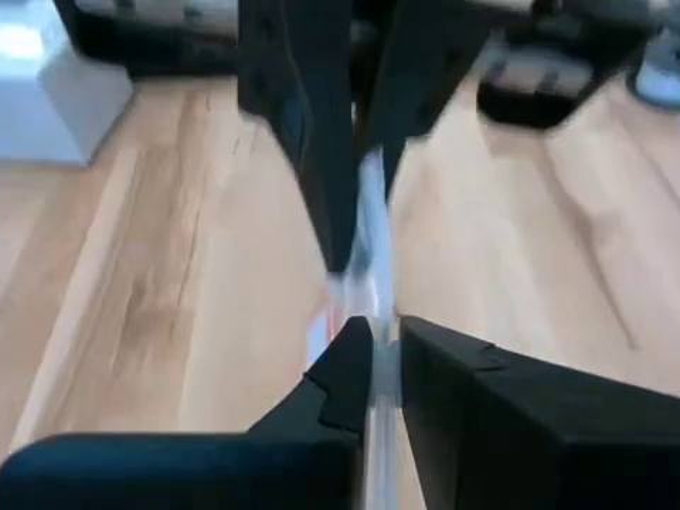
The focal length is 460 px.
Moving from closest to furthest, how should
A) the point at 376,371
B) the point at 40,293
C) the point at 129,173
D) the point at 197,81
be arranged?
the point at 376,371 < the point at 40,293 < the point at 129,173 < the point at 197,81

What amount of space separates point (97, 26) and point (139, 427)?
0.642ft

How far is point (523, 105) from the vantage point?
0.186 metres

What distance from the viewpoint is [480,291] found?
0.977 feet

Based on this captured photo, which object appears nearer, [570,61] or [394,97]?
[394,97]

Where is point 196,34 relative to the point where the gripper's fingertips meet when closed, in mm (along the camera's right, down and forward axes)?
(-55, -90, 38)

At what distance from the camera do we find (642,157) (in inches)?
14.80

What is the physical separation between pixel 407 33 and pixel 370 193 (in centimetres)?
4.5

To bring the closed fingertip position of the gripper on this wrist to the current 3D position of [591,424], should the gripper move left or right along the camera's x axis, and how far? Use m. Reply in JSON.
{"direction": "right", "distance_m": 0.016}

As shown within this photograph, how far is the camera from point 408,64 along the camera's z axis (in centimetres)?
12.7

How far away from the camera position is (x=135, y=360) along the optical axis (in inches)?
10.52

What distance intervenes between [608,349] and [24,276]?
0.376 m

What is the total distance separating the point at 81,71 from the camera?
1.138 feet

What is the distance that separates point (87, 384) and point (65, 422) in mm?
22

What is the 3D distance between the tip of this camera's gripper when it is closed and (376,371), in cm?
1.6

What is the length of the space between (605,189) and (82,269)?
1.267 ft

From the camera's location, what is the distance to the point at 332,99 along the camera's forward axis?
122 mm

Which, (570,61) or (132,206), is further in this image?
(132,206)

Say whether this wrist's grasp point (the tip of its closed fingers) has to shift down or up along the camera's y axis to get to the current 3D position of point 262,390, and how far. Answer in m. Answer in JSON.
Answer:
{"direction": "down", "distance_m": 0.057}

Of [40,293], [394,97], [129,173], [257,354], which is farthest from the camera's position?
[129,173]

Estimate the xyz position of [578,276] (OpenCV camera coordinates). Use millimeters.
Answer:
(158, 15, 305)

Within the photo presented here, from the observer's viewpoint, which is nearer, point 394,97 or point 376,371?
point 376,371

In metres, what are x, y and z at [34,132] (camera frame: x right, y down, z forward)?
(-0.232, -0.093, 0.342)

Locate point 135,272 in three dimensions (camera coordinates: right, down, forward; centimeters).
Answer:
(-13.8, 1.2, 30.5)

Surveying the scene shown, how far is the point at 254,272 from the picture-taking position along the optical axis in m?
0.305

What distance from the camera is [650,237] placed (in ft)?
1.068

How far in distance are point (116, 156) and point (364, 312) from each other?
340 millimetres
